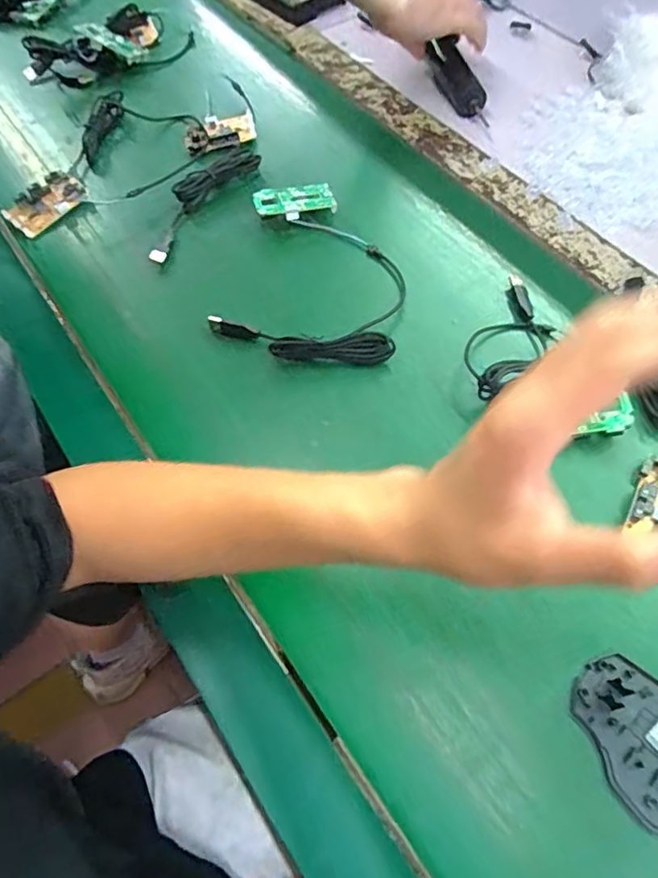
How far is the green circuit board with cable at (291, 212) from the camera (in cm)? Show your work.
Endpoints: (207, 316), (392, 316)
Real size ~ 17.3 cm
Apparent size = 392 - 207 = 185 px
Focal length ~ 560 px
Depth = focal length * real size / apparent size = 560 * 17.3 / 185 = 52.4 cm
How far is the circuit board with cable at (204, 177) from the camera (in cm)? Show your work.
Endpoints: (250, 109), (151, 262)
Real size ~ 19.1 cm
Apparent size = sqrt((250 - 151)**2 + (262 - 109)**2) = 182 px
Depth = focal length * real size / apparent size = 560 * 19.1 / 182 = 58.8 cm
